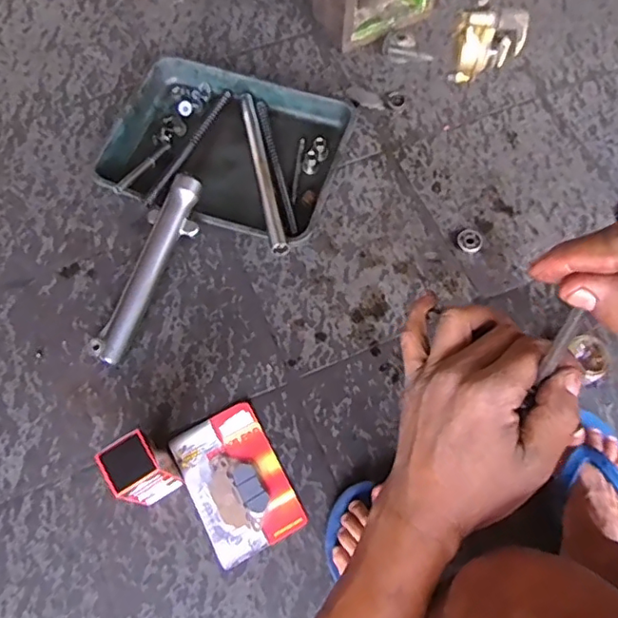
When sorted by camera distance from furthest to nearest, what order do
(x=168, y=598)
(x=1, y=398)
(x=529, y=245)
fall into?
(x=529, y=245) > (x=1, y=398) > (x=168, y=598)

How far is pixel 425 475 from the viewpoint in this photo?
324mm

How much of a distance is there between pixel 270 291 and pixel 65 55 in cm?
58.0

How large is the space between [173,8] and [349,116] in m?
0.42

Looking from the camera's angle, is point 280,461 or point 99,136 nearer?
point 280,461

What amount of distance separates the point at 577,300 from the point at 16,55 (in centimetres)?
105.5

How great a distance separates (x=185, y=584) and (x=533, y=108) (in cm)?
89.3

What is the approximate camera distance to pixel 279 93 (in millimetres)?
906

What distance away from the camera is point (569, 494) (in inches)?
26.42

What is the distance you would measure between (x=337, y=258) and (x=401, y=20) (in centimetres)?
47.6

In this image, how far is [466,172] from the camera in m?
0.90

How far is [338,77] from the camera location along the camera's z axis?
0.96 metres

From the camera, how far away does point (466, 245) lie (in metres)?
0.84

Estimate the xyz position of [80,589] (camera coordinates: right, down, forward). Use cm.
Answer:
(-27.0, 33.1, 66.2)

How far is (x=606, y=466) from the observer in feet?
2.18

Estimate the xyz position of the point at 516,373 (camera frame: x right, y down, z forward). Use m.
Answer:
(0.115, 0.035, 0.309)

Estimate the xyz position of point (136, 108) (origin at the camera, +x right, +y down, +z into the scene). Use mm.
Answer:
(-273, -316, 885)

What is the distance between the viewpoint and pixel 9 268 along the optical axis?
2.686ft

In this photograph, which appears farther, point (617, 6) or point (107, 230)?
point (617, 6)

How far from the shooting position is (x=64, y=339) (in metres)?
0.78

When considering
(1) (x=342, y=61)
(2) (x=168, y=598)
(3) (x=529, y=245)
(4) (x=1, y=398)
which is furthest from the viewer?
(1) (x=342, y=61)

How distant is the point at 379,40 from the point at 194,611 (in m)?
0.93
